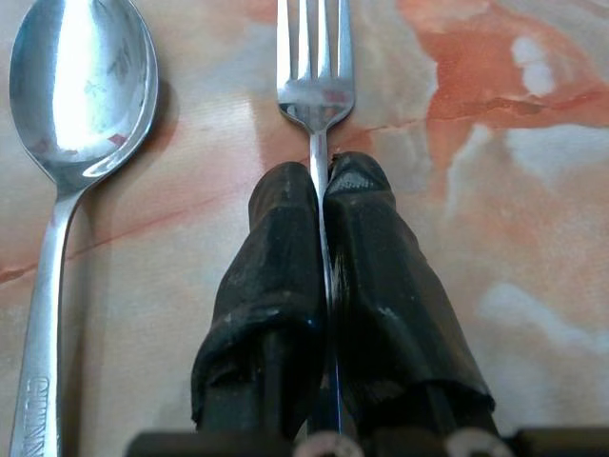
- Distance, point (413,22) to the fork seen at (316,92), in centimetres? No need to be exact. Reply in plain English.
- Point (413,22) and the fork seen at (316,92) are 5 centimetres apart.
- Distance, point (191,171) to point (198,230), in centimetres? No need to be exact. Reply in plain English.
- Point (191,171) and point (198,230) are 2 centimetres apart.
- Distance, point (139,371) to point (168,63), in centimetres? No need to be exact. Reply in plain English.
- Point (139,371) and point (168,63) are 10 centimetres apart.
- Distance, point (557,49) to point (114,239), in centimetres? No need to be exact. Reply in plain English.
- Point (557,49) and point (114,239) are 15 centimetres apart.
- what depth is point (198,230) at
(Unit: centimetres) No need to be exact. Reply in plain English.
- The camera sees point (198,230) at a depth of 10 centimetres.
